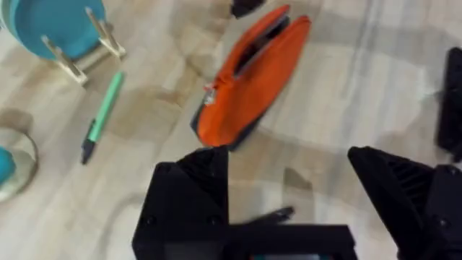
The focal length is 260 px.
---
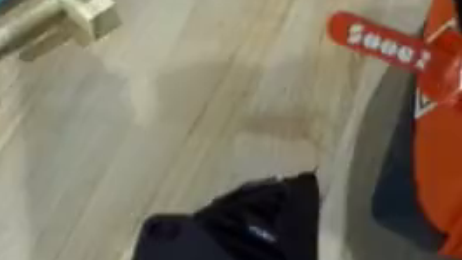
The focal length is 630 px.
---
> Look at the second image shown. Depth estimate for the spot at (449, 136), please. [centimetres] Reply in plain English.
The distance from the camera to the spot at (449, 136) is 19.2 centimeters.
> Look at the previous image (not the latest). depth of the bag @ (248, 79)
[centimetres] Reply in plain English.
The range from the camera to the bag @ (248, 79) is 32.0 centimeters.
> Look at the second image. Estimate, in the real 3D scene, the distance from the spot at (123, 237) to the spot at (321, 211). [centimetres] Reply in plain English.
The straight-line distance between the spot at (123, 237) and the spot at (321, 211) is 8.2 centimeters.
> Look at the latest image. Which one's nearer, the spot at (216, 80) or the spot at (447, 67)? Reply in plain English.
Of the spot at (216, 80) and the spot at (447, 67), the shallower in depth is the spot at (447, 67).
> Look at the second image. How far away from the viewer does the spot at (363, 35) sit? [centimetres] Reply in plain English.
The depth at the spot at (363, 35) is 15.1 centimeters.
